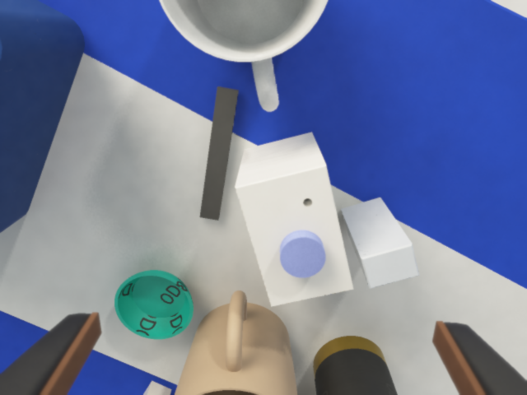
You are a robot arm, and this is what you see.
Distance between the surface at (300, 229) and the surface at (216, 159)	91 millimetres
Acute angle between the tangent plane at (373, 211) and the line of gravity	0 deg
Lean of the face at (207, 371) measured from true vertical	2 deg
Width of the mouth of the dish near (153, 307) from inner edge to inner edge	53 millimetres
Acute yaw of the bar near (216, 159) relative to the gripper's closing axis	81 deg
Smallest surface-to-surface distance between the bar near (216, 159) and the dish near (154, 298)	47 millimetres
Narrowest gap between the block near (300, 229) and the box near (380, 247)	8 millimetres
